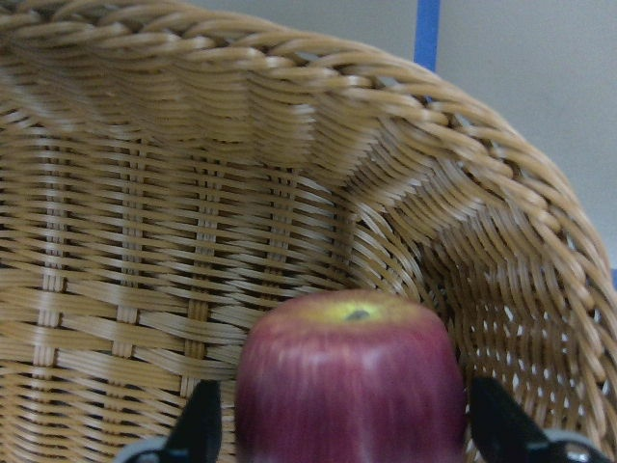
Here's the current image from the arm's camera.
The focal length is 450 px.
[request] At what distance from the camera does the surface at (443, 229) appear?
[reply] around 7.0 inches
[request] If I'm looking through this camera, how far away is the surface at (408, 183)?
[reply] around 6.7 inches
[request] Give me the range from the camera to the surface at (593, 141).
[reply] around 8.1 inches
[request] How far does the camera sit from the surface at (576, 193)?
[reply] around 8.2 inches
